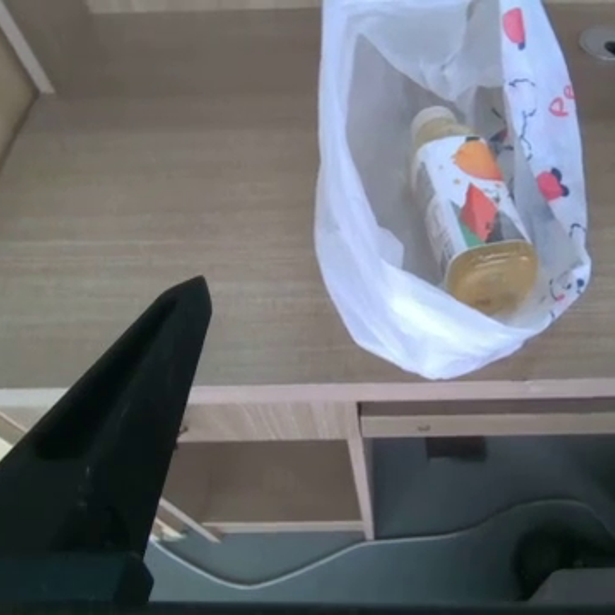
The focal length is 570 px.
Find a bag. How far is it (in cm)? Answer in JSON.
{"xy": [463, 53], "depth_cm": 51.0}
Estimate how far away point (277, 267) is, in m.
0.447
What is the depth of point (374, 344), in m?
0.355
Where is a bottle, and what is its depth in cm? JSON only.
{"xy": [486, 255], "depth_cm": 37.3}
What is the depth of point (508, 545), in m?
1.010
